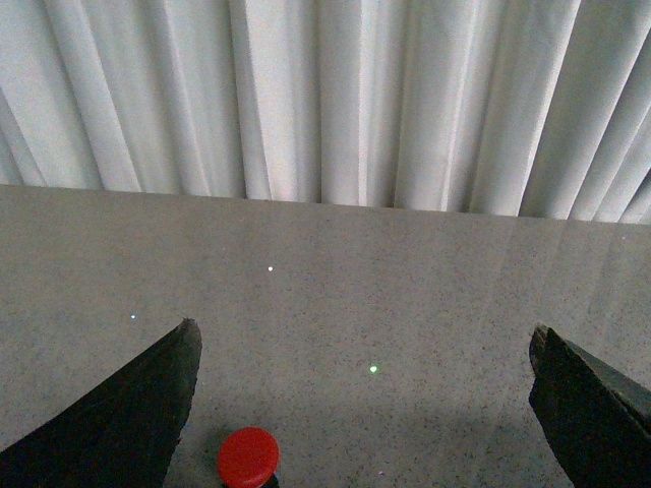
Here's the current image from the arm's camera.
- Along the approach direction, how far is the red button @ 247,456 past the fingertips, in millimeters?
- Around 75 millimeters to go.
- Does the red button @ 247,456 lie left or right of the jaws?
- I'd say left.
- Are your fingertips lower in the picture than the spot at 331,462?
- No.
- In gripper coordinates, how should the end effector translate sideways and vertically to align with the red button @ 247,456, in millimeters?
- Go 57 millimeters to the left and 167 millimeters down.
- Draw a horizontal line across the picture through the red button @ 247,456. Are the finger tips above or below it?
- The finger tips appear above the red button @ 247,456 in the picture.
